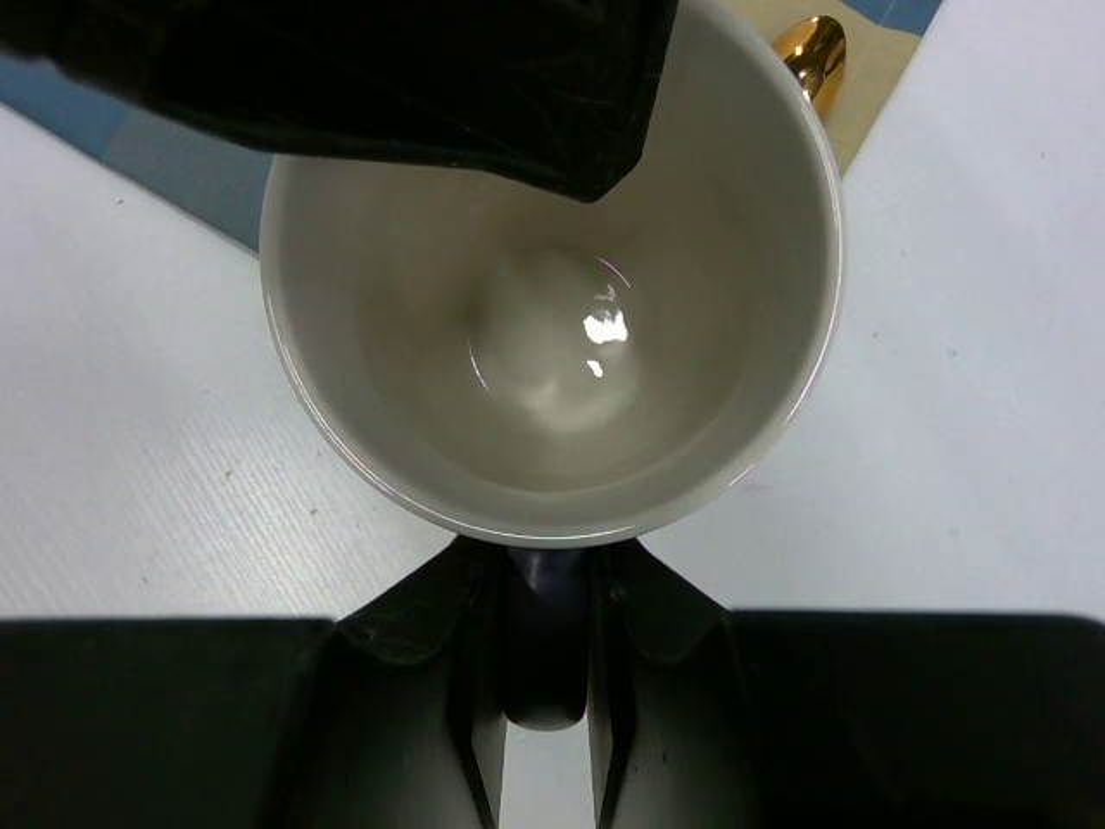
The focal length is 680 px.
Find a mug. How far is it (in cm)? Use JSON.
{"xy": [546, 370], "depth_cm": 15.6}
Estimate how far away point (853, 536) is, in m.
0.30
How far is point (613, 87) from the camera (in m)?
0.09
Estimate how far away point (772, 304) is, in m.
0.11
